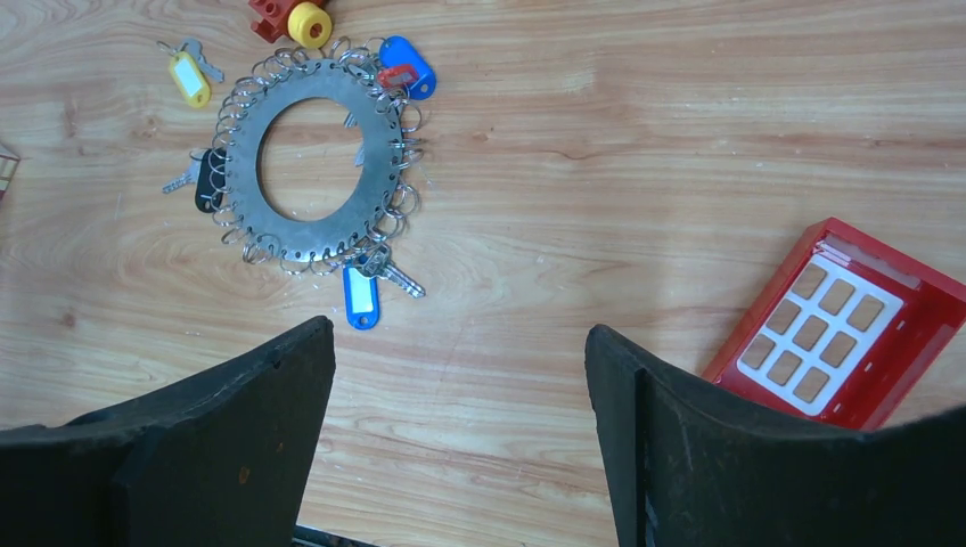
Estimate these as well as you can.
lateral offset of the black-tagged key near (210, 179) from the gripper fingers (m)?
0.192 metres to the left

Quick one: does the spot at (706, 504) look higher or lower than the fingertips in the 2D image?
lower

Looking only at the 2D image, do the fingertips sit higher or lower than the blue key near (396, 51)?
lower

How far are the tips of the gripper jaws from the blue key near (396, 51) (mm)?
around 234 millimetres

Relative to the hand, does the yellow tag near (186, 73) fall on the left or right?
left

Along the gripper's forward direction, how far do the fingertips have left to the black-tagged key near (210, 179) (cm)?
around 19.8 centimetres

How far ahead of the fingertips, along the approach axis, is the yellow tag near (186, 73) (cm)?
around 27.0 centimetres

